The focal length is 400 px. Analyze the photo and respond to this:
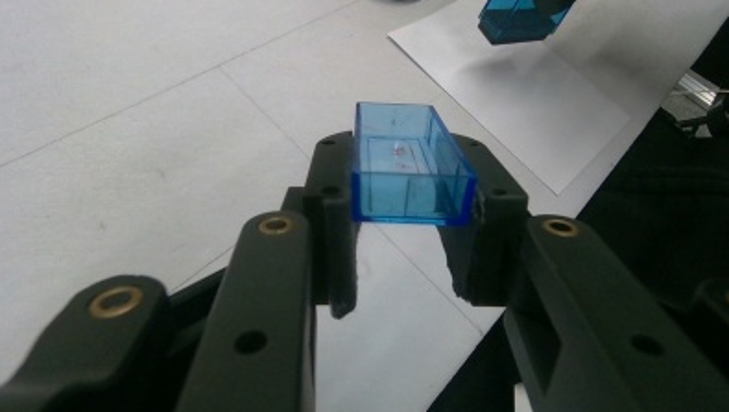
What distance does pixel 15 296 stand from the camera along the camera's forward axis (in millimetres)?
153

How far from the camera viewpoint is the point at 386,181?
8.8 cm

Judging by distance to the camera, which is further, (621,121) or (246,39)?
(621,121)

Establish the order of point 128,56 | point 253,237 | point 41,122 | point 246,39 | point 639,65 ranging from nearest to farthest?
1. point 253,237
2. point 41,122
3. point 128,56
4. point 246,39
5. point 639,65

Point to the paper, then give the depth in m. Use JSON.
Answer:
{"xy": [532, 95], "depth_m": 0.269}

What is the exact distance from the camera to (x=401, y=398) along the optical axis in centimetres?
16.5

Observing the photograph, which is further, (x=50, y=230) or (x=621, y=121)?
(x=621, y=121)

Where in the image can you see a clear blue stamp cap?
[406,169]

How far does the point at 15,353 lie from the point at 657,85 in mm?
415

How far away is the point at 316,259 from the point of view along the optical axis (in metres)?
0.087

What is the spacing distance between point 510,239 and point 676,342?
1.47 inches

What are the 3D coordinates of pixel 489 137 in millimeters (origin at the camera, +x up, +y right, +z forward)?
(42, 77, 243)

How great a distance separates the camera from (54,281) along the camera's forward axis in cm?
15.8

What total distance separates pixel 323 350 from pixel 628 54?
328 millimetres

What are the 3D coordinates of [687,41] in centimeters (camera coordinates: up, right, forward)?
(14.4, 28.3, 34.5)

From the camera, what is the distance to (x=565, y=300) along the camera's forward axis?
6.3 centimetres

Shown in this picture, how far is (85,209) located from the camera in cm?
17.4

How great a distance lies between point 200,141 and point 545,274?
179mm

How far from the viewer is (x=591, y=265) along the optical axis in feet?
0.225
